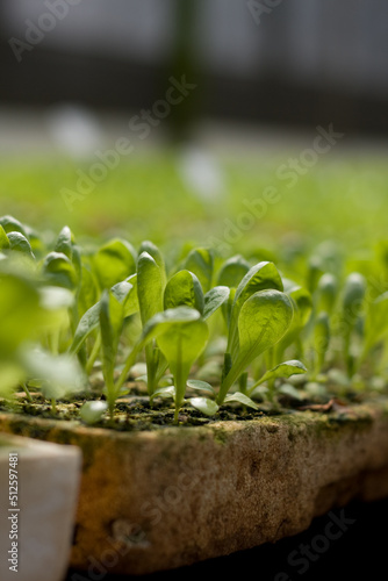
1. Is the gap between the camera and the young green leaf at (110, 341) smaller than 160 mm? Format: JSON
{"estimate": false}
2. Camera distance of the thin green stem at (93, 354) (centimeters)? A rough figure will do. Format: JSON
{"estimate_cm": 44}
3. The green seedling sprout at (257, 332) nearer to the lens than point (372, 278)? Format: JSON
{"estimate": true}
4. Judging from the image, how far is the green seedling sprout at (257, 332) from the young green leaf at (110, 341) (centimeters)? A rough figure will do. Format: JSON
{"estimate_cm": 6}
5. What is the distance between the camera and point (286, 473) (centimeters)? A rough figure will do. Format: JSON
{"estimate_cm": 40}
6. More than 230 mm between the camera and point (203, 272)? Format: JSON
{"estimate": true}
